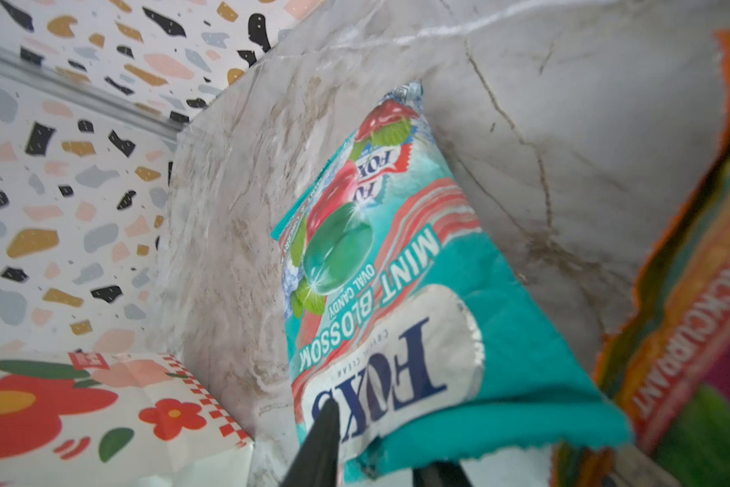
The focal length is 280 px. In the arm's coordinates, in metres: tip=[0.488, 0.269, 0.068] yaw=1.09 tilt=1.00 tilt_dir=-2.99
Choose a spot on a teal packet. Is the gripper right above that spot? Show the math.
Teal packet: at (392, 284)
Where the gripper would land: (371, 413)
Gap right in the picture ≈ 0.010 m
Gap up in the picture ≈ 0.040 m
Picture right, in the arm's axes = (cos(yaw), sin(yaw)) = (cos(1.09), sin(1.09)) = (0.462, 0.887)
Picture up, in the arm's axes = (-sin(yaw), cos(yaw)) = (-0.887, 0.462)
Move = gap right × picture right + gap up × picture up = 0.010 × (0.462, 0.887) + 0.040 × (-0.887, 0.462) = (-0.031, 0.027) m
Goal = tip + move = (0.488, 0.269) + (-0.031, 0.027) = (0.457, 0.296) m
Distance to move = √((-0.031)² + 0.027²) = 0.041 m
Lined up (within 0.02 m)? 0.041 ≥ 0.02, so no
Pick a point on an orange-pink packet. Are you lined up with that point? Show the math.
Orange-pink packet: at (698, 306)
Where the gripper would land: (371, 413)
Gap right in the picture ≈ 0.081 m
Gap up in the picture ≈ 0.029 m
Picture right, in the arm's axes = (cos(yaw), sin(yaw)) = (cos(1.09), sin(1.09)) = (0.462, 0.887)
Picture up, in the arm's axes = (-sin(yaw), cos(yaw)) = (-0.887, 0.462)
Move = gap right × picture right + gap up × picture up = 0.081 × (0.462, 0.887) + 0.029 × (-0.887, 0.462) = (0.012, 0.085) m
Goal = tip + move = (0.488, 0.269) + (0.012, 0.085) = (0.500, 0.354) m
Distance to move = √(0.012² + 0.085²) = 0.086 m
Lined up (within 0.02 m)? 0.086 ≥ 0.02, so no
